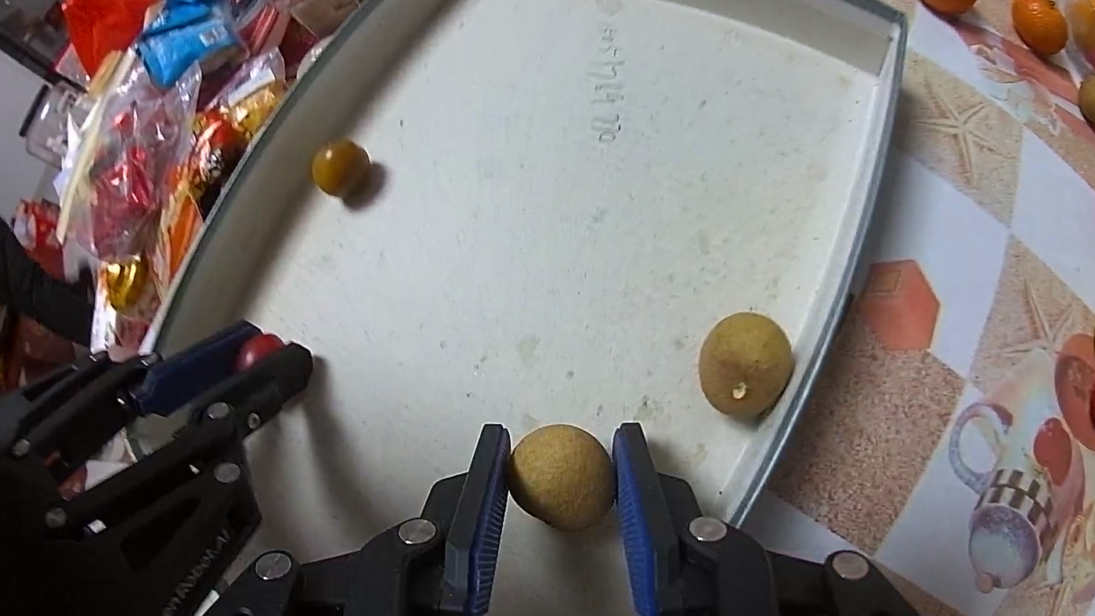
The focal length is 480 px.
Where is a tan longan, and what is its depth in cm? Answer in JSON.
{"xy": [561, 474], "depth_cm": 10.8}
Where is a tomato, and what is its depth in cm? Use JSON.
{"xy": [341, 166], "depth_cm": 16.3}
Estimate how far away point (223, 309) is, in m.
0.18
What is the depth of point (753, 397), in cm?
11.1
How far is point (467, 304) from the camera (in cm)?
15.5
